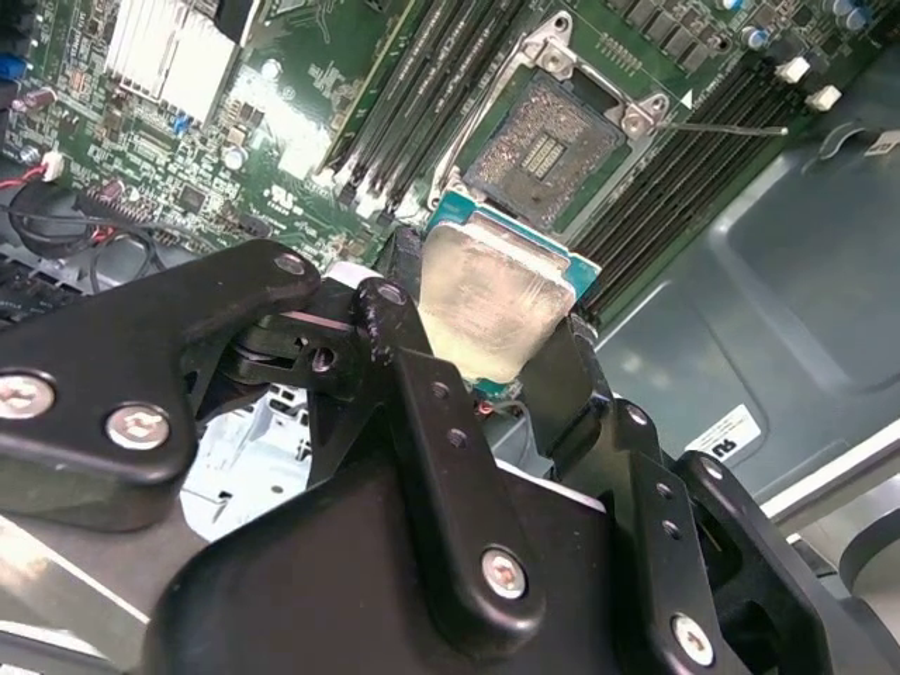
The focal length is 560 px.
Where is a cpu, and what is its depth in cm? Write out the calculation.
Pixel: (494, 298)
Endpoints: (421, 258), (550, 333)
Span in the image = sqrt((550 - 421)^2 + (333 - 258)^2) = 149 px
Real span ≈ 4.0 cm
Depth = focal length * real span / span in the image = 560 * 4.0 / 149 = 15.0 cm
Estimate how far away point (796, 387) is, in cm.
19.6
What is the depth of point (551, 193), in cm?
26.8
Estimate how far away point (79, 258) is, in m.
0.284
